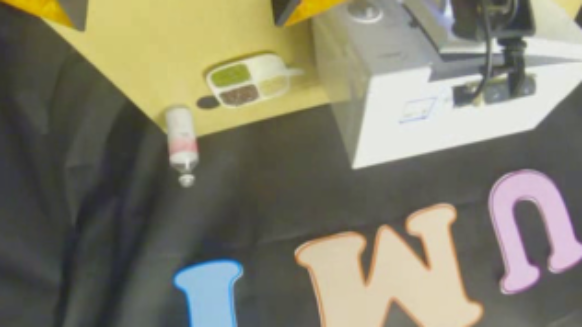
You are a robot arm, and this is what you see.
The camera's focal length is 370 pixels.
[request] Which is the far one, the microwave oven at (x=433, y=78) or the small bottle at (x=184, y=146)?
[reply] Depth comparison of the microwave oven at (x=433, y=78) and the small bottle at (x=184, y=146): the farther is the small bottle.
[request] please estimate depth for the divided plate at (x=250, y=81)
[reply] The distance from the camera to the divided plate at (x=250, y=81) is 69.7 cm.
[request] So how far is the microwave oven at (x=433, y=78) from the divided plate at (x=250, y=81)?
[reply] The divided plate at (x=250, y=81) lies at a distance from the microwave oven at (x=433, y=78) of about 39.5 cm.
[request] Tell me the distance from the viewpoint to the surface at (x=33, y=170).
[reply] In camera coordinates, the surface at (x=33, y=170) has a depth of 73.8 cm.
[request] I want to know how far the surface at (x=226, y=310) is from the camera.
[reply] The depth of the surface at (x=226, y=310) is 69.0 cm.
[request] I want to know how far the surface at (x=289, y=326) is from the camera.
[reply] The camera sees the surface at (x=289, y=326) at a depth of 66.5 cm.
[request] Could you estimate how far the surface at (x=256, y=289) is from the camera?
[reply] The range from the camera to the surface at (x=256, y=289) is 70.6 cm.
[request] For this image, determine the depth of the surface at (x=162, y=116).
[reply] The surface at (x=162, y=116) has a depth from the camera of 74.6 cm.
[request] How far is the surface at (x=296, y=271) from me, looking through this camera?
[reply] The surface at (x=296, y=271) sits 71.4 cm from the camera.
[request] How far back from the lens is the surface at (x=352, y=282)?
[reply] Measured from the camera, the surface at (x=352, y=282) is 69.0 cm away.
